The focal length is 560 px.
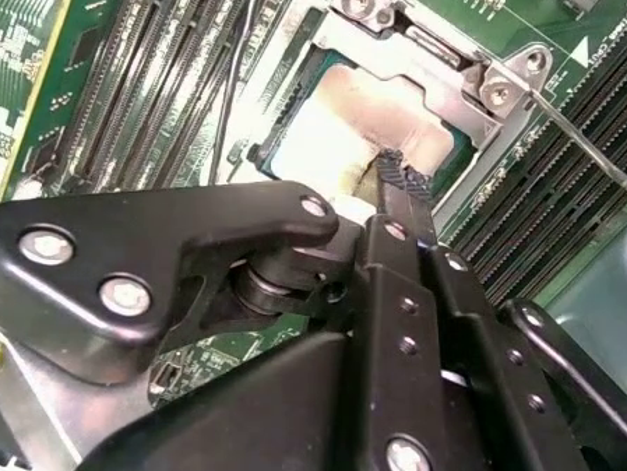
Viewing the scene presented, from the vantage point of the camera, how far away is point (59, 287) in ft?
0.221

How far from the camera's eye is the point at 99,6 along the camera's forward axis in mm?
135

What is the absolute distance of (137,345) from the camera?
0.068 meters

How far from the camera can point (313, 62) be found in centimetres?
15.0

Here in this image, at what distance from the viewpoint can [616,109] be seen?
15.5 cm

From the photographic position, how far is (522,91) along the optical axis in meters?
0.152

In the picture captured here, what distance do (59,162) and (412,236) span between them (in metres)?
0.110

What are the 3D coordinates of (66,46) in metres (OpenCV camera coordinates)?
(-0.057, -0.044, 0.130)

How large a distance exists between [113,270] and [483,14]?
0.394ft

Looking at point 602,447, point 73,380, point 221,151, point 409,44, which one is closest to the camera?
point 73,380

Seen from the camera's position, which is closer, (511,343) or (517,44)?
(511,343)

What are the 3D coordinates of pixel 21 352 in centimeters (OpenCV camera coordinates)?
(-3.6, 1.5, 7.1)

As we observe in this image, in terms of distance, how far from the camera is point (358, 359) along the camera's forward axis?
7.9cm

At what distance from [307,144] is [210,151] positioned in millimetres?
31

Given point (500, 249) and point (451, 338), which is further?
point (500, 249)

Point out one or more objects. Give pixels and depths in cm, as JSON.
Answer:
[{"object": "cpu", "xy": [342, 132], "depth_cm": 15.8}]

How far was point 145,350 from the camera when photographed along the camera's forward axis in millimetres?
70

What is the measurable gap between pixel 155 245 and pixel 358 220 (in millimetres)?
60
